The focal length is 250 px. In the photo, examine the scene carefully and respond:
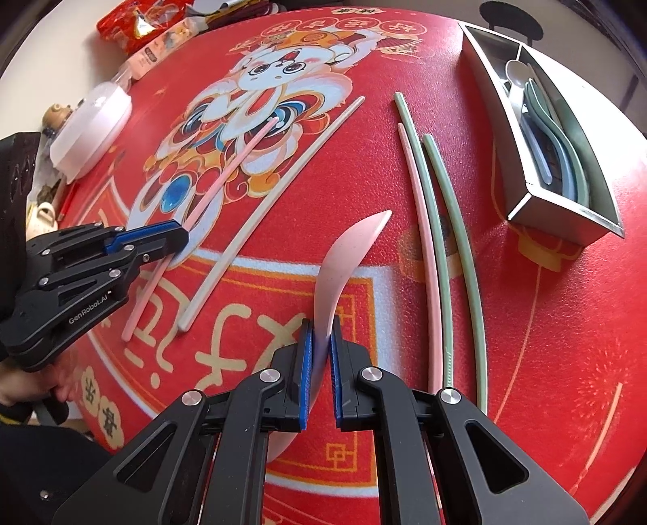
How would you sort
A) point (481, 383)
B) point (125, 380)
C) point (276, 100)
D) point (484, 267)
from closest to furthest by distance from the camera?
point (481, 383) → point (484, 267) → point (125, 380) → point (276, 100)

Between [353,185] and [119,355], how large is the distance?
9.14 inches

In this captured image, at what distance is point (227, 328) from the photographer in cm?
14.1

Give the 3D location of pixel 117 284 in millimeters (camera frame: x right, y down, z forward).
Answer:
(-103, 8, 97)

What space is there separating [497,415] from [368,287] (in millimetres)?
107

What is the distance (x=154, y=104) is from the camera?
28.8cm

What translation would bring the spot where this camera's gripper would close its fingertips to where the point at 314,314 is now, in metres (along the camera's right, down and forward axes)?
(-0.003, -0.016, -0.017)

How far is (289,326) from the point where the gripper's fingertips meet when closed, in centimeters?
1.8

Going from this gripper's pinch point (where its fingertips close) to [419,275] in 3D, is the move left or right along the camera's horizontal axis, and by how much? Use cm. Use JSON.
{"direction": "right", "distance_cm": 5.3}

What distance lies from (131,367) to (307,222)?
0.181 metres

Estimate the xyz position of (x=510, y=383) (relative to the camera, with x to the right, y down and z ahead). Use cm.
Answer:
(10.5, 6.3, 9.6)

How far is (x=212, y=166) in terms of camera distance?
7.36 inches

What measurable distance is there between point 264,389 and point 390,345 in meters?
0.072

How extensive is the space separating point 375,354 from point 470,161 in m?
0.142

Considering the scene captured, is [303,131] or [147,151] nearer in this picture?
[303,131]

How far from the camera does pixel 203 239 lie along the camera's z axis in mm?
165

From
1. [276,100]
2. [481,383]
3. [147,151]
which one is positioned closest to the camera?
[481,383]

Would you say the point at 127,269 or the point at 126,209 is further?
the point at 126,209

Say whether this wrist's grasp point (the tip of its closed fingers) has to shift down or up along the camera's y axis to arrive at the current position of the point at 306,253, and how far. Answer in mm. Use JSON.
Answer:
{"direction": "up", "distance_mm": 45}

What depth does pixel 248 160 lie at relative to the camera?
17.8 centimetres

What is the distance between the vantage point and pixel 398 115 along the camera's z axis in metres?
0.162

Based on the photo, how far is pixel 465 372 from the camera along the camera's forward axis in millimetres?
105

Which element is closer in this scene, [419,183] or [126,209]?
[419,183]

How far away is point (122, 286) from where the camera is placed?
3.95 inches

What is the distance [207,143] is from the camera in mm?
200

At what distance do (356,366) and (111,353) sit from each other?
218mm

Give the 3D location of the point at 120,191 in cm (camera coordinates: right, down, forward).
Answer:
(-24.2, -9.5, 22.3)
